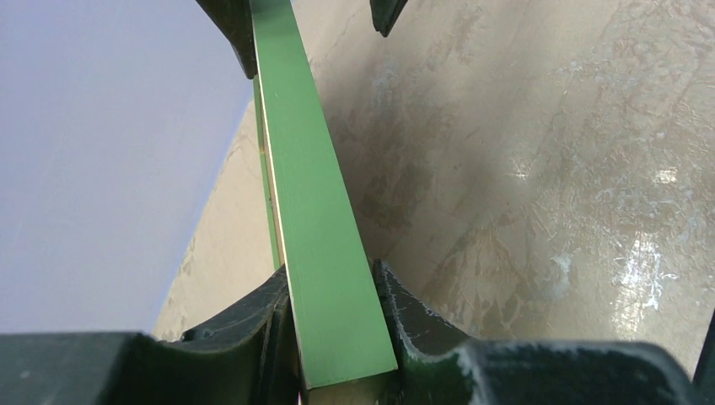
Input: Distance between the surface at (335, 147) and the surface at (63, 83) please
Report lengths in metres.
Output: Measured point to point, the surface at (335, 147) and the surface at (63, 83) are 0.432 metres apart.
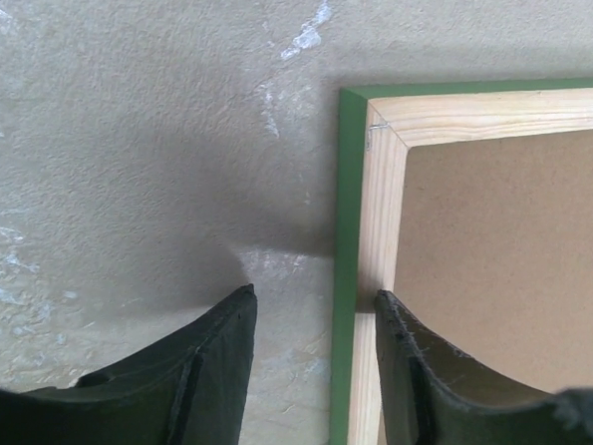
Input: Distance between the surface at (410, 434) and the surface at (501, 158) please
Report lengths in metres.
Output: Measured point to point, the surface at (410, 434) and the surface at (501, 158) are 0.113 metres apart.
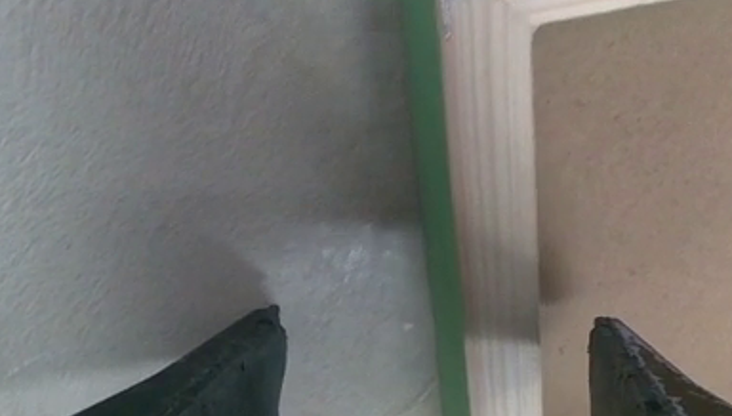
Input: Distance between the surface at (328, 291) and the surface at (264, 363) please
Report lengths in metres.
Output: Measured point to point, the surface at (328, 291) and the surface at (264, 363) are 0.025 metres apart.
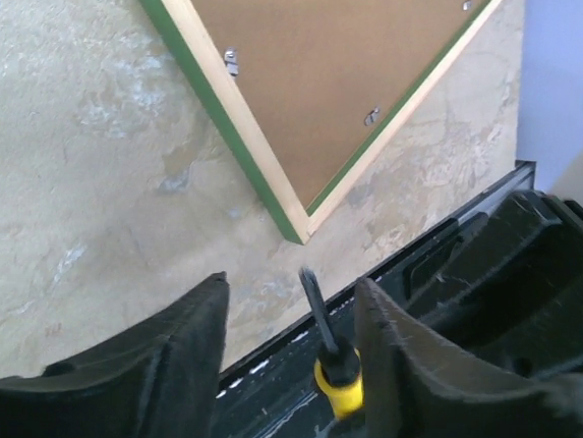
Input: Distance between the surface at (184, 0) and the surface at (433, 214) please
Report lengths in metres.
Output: Measured point to point, the surface at (184, 0) and the surface at (433, 214) are 0.364 metres apart.
